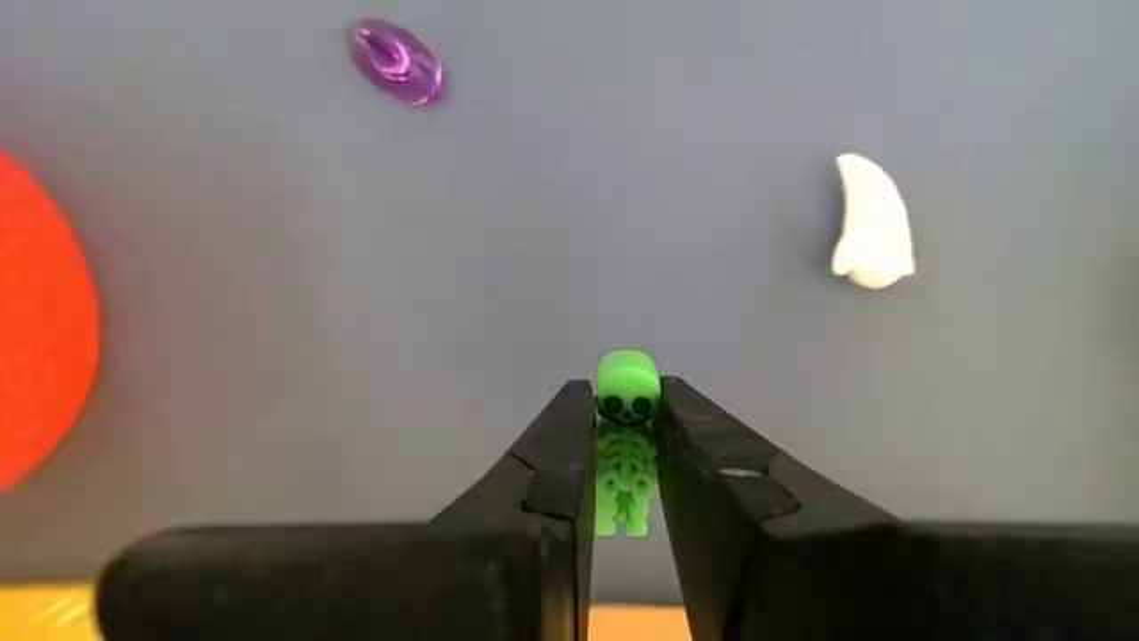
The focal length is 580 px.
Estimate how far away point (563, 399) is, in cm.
9.6
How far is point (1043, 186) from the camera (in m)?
0.141
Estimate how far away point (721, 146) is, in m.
0.139
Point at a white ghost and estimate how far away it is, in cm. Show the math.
Location: (872, 259)
Endpoints: (871, 287), (878, 166)
Size in pixels = sqrt((878 - 871)^2 + (287 - 166)^2) = 121 px
Physical size: about 2.8 cm
Depth = focal length * physical size / size in pixels = 580 * 2.8 / 121 = 13.4 cm
